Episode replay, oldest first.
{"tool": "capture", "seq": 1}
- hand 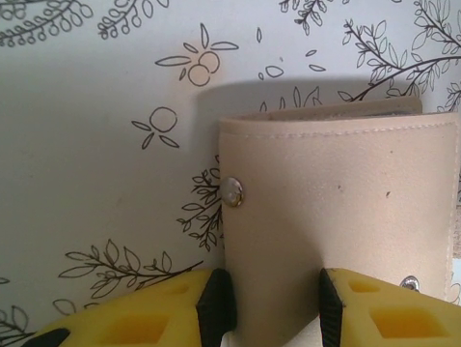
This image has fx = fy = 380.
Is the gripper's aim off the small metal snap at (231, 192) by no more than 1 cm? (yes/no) No
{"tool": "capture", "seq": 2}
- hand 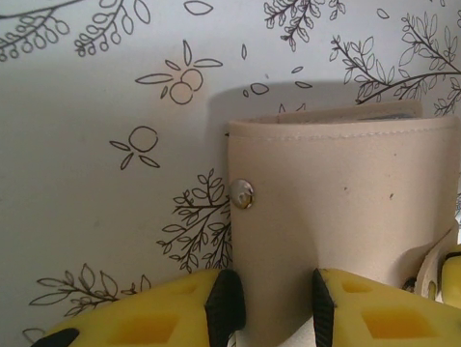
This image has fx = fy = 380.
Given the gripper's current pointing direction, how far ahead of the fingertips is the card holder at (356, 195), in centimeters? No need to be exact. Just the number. 1
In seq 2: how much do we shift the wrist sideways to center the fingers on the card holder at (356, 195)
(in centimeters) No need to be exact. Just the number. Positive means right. 2
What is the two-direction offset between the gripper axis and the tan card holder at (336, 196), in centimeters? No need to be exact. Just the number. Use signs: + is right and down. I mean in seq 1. (2, -2)
